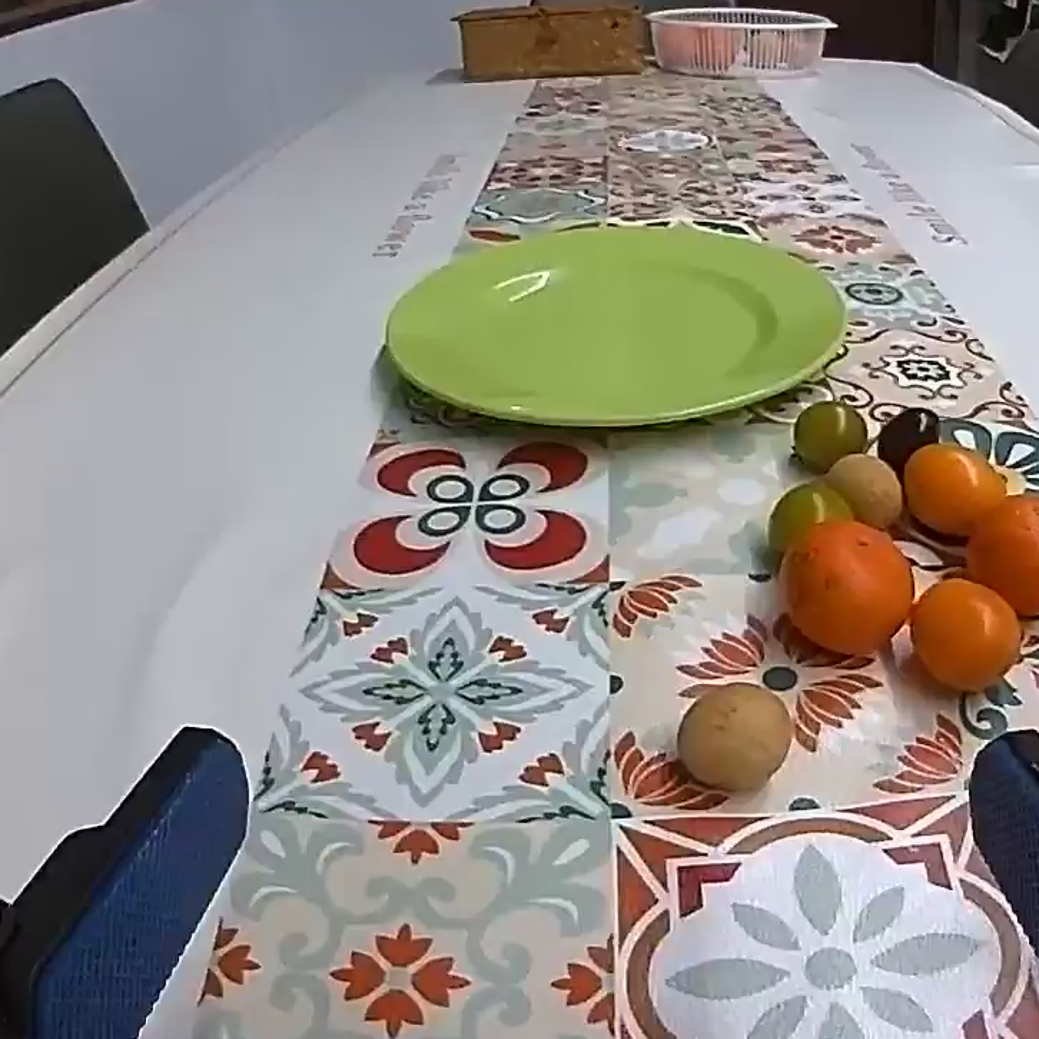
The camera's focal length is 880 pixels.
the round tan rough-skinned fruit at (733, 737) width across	27 millimetres.
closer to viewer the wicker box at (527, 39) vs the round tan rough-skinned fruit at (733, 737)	The round tan rough-skinned fruit.
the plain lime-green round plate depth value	429 millimetres.
